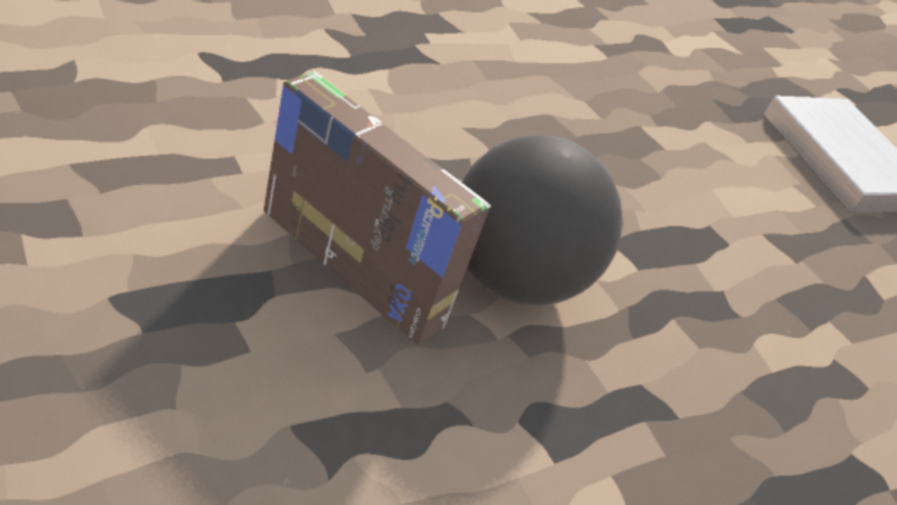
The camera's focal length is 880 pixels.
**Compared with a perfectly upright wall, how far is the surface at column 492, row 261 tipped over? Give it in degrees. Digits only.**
2

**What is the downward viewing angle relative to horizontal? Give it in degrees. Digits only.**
41

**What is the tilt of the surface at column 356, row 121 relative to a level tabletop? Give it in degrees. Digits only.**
0

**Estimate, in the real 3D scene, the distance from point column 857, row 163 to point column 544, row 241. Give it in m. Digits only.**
0.22

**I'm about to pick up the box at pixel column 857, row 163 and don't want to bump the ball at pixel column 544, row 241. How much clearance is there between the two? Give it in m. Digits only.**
0.16

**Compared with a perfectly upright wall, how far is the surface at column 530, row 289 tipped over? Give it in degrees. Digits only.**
13

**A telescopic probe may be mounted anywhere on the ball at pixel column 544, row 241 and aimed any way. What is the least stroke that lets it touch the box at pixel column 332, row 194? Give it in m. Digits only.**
0.01

